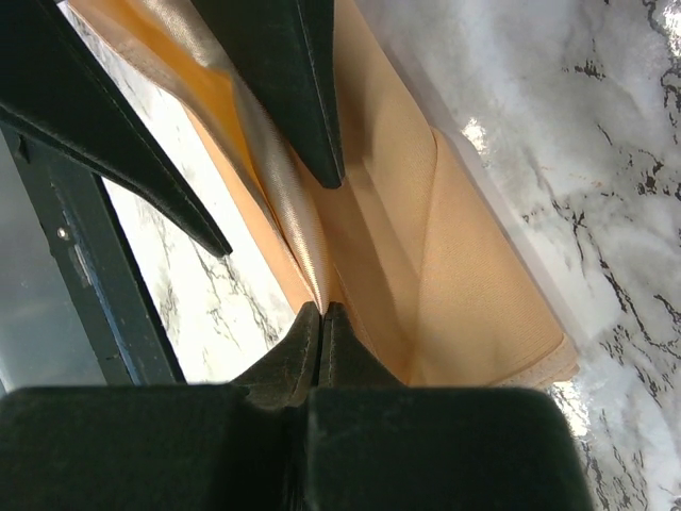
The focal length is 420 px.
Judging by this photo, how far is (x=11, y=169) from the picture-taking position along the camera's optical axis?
0.39 metres

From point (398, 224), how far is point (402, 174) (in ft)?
0.06

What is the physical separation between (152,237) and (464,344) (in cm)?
21.8

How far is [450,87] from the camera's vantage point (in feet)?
0.44

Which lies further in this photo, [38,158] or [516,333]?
[38,158]

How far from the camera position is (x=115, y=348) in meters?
0.35

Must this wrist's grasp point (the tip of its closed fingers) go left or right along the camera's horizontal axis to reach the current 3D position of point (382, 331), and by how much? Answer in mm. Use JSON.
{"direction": "right", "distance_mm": 21}

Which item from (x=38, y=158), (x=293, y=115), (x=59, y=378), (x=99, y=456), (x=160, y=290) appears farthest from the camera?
(x=59, y=378)

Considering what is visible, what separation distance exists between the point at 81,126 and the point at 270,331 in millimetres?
164

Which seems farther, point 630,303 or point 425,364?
point 425,364

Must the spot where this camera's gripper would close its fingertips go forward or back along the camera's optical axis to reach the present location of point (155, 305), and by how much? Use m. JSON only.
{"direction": "forward", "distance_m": 0.147}

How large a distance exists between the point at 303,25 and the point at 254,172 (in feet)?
0.18

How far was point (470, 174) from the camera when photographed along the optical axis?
139mm

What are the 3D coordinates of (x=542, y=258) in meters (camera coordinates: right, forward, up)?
(0.063, 0.133, 0.000)

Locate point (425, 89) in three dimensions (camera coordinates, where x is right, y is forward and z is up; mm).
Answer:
(27, 140, 56)

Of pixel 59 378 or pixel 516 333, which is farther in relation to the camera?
pixel 59 378

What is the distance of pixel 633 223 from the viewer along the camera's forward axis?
0.12m

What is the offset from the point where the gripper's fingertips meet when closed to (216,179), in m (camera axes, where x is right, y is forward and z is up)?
(-0.060, 0.069, 0.061)

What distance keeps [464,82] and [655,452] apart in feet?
0.43

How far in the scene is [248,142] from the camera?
13.6 cm

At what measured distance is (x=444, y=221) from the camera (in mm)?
136

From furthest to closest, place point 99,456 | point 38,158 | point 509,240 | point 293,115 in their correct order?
1. point 38,158
2. point 509,240
3. point 293,115
4. point 99,456

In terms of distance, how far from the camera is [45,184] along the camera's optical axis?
0.35m

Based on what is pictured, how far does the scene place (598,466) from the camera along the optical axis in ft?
0.46

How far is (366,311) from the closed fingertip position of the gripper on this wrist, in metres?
0.02

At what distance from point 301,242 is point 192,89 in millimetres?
62

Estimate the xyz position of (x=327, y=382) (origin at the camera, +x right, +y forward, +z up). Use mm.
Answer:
(-3, 80, -24)
